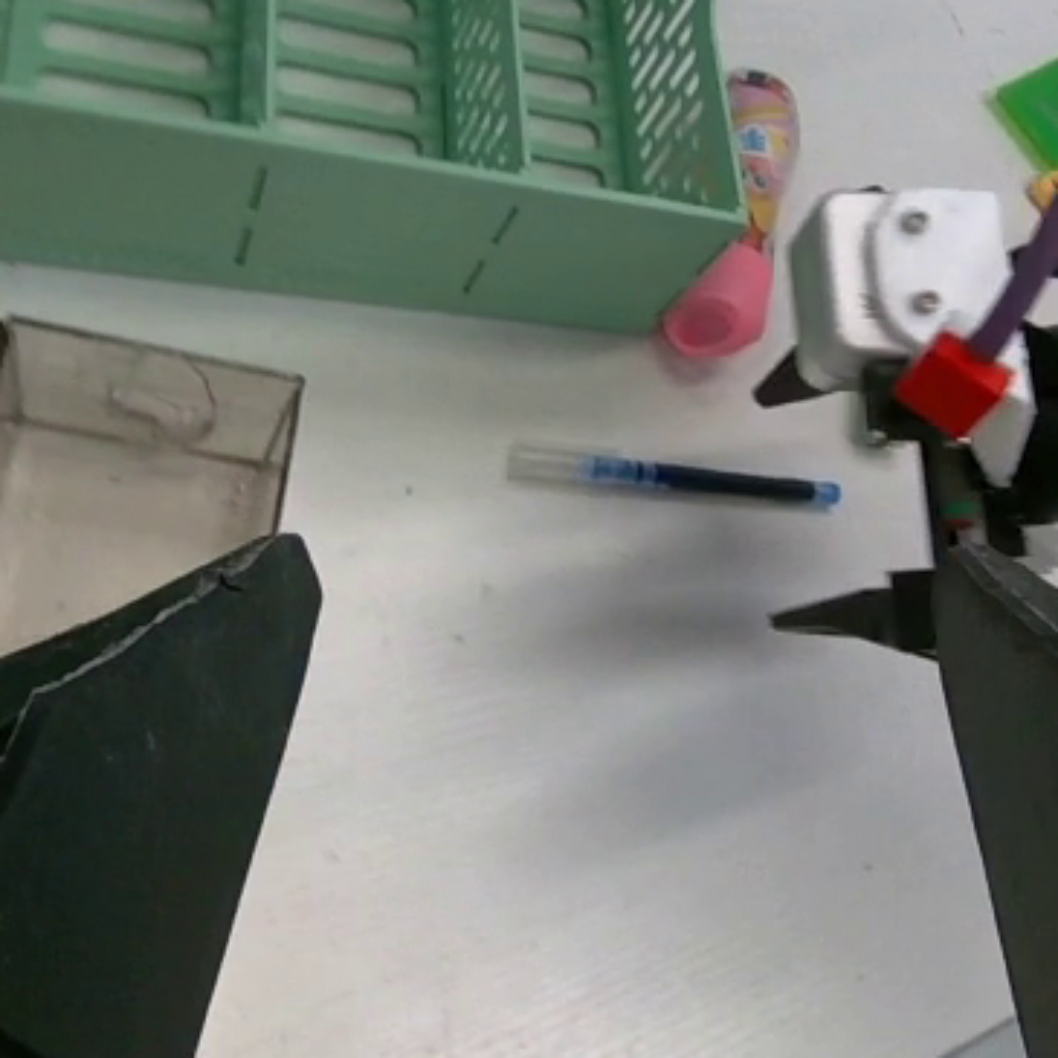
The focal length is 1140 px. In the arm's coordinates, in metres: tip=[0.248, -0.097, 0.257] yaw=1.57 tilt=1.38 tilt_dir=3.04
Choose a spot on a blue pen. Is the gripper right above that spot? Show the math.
Blue pen: pixel (529, 462)
Going straight down, the gripper lands at: (287, 822)
Offset right in the picture ~ 0.068 m
Offset up in the picture ~ 0.133 m
Picture right, in the arm's axes = (cos(yaw), sin(yaw)) = (cos(1.57), sin(1.57)) = (0.001, 1.000)
Picture up, in the arm's axes = (-sin(yaw), cos(yaw)) = (-1.000, 0.001)
Move = offset right * picture right + offset up * picture up = 0.068 * (0.001, 1.000) + 0.133 * (-1.000, 0.001) = (-0.133, 0.068) m
New position = tip + move = (0.248, -0.097) + (-0.133, 0.068) = (0.115, -0.029) m
Distance to move = sqrt((-0.133)**2 + 0.068**2) = 0.149 m
Lined up (within 0.02 m)? 0.149 >= 0.02, so no
